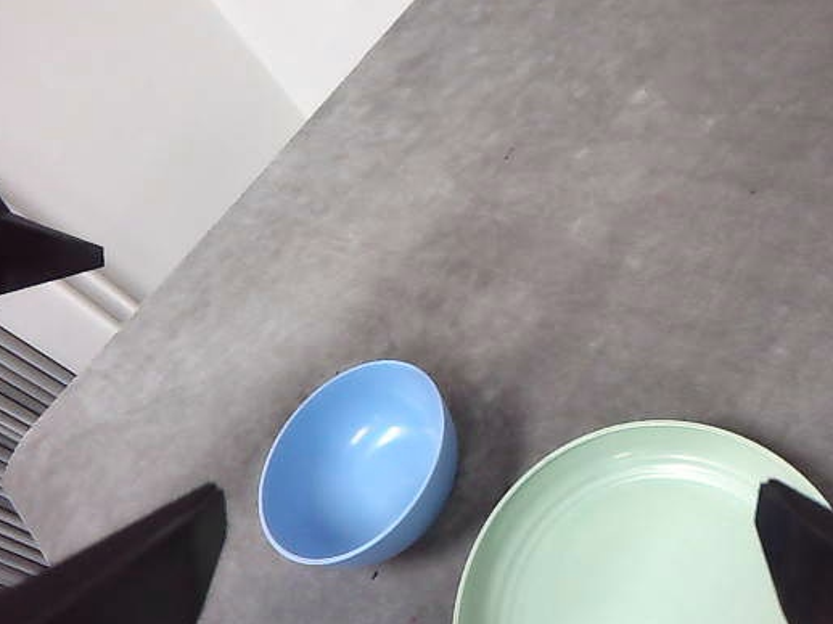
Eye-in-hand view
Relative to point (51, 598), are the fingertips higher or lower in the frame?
Higher.

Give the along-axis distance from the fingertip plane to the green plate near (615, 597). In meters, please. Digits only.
0.191

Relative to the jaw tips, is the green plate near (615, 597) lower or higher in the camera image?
Lower.

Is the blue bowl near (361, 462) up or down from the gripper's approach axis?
down

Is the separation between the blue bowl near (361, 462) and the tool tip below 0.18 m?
No.

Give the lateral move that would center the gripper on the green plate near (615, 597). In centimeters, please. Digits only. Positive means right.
+6.3

